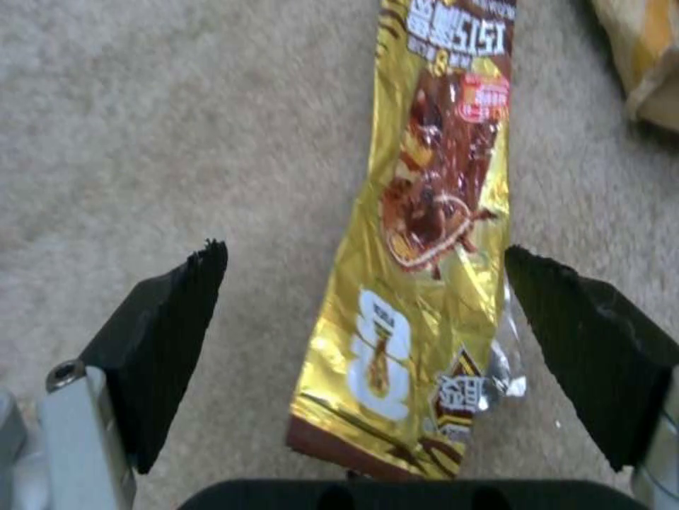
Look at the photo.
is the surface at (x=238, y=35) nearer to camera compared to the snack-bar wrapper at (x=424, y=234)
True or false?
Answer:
False
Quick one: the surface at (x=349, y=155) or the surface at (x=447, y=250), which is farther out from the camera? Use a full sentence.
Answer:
Of the surface at (x=447, y=250) and the surface at (x=349, y=155), the one farther from the camera is the surface at (x=349, y=155).
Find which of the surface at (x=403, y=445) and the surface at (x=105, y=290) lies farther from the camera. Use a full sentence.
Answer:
Between the surface at (x=403, y=445) and the surface at (x=105, y=290), the greater distance from the camera belongs to the surface at (x=105, y=290).
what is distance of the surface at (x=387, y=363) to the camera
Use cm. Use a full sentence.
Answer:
The camera is separated from the surface at (x=387, y=363) by 13.5 centimetres.
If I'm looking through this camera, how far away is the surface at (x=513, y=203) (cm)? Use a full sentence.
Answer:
The surface at (x=513, y=203) is at a depth of 16.6 centimetres.
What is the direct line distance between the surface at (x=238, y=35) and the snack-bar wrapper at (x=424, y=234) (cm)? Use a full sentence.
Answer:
The surface at (x=238, y=35) and the snack-bar wrapper at (x=424, y=234) sit about 13.6 centimetres from each other.
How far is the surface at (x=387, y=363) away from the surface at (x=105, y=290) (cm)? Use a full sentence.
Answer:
Measured point to point, the surface at (x=387, y=363) and the surface at (x=105, y=290) are 12.7 centimetres apart.
